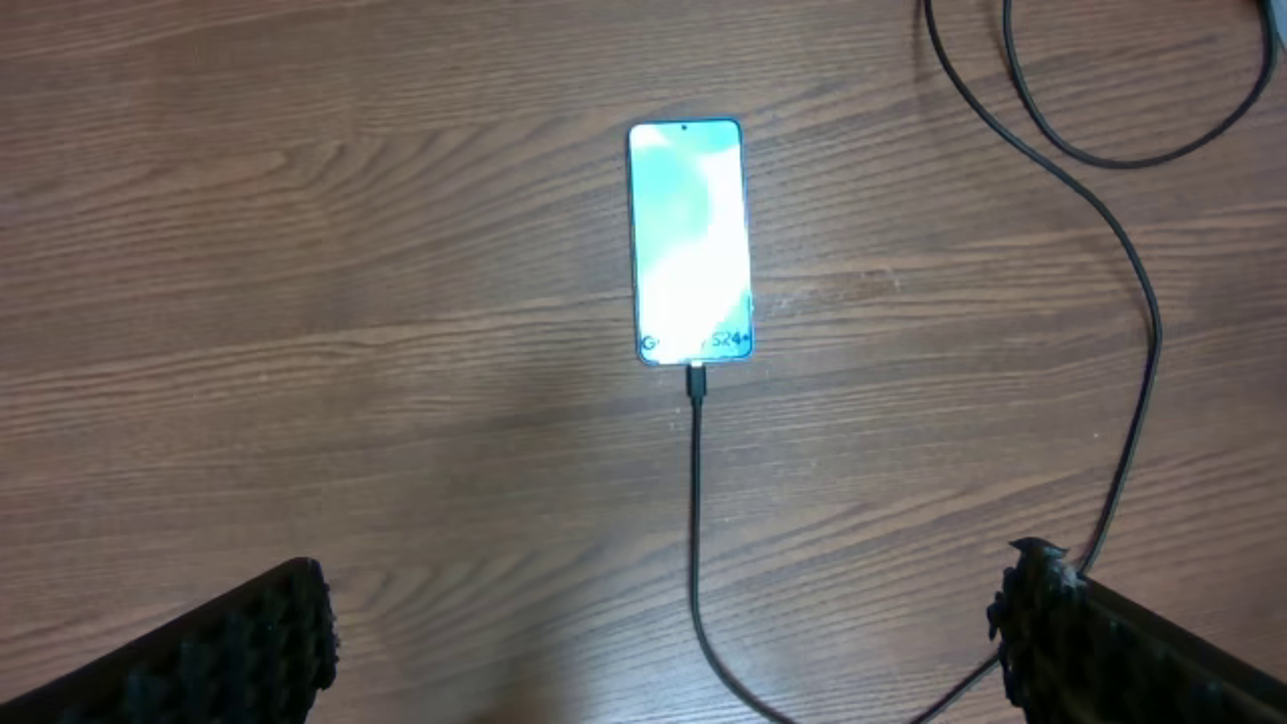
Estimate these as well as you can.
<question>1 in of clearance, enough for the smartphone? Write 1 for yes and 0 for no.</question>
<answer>0</answer>
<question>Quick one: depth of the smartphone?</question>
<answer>16.8 in</answer>
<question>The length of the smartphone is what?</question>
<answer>6.1 in</answer>
